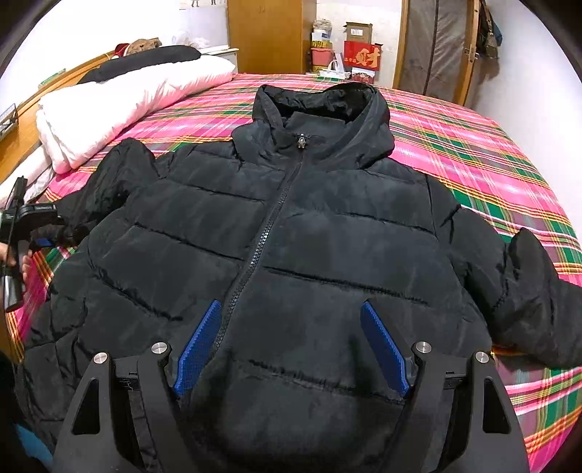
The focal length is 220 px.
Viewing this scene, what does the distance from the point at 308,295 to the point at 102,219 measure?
281 millimetres

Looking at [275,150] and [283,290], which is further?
[275,150]

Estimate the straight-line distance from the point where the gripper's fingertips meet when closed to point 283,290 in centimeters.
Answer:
4.5

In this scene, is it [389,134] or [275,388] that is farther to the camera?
[389,134]

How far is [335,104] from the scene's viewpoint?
0.382 m

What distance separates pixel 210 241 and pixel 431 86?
10.392 feet

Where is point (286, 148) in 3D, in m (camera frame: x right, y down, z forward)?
(-0.004, -0.132, 0.289)

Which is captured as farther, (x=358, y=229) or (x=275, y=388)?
(x=358, y=229)

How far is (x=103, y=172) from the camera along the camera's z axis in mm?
241

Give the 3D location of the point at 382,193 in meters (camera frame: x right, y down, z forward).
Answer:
(0.104, -0.057, 0.230)

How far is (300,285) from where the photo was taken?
0.577 feet

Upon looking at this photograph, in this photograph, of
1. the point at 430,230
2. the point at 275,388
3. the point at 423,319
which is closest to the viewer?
the point at 275,388

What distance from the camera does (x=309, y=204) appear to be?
231mm

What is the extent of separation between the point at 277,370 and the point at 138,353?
11.1 centimetres

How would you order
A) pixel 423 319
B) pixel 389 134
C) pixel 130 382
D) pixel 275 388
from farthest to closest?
pixel 389 134, pixel 423 319, pixel 275 388, pixel 130 382

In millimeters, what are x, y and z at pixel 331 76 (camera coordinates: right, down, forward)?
(427, -1684, 1754)

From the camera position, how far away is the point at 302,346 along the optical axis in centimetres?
14.3

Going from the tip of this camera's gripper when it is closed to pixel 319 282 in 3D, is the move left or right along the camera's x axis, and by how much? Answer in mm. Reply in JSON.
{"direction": "right", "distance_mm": 23}

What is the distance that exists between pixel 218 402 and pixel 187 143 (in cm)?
47.8

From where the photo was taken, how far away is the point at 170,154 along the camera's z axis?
0.998 feet

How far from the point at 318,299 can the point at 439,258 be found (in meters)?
0.125

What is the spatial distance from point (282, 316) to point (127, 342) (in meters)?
0.133

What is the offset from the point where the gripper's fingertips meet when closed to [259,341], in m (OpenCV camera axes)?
(-0.022, 0.032, 0.018)

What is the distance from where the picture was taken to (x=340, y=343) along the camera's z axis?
0.141m

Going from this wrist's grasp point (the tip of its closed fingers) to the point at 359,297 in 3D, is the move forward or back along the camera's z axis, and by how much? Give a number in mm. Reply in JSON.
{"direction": "forward", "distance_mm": 35}

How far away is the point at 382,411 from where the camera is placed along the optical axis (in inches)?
4.15

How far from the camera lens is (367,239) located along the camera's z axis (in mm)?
198
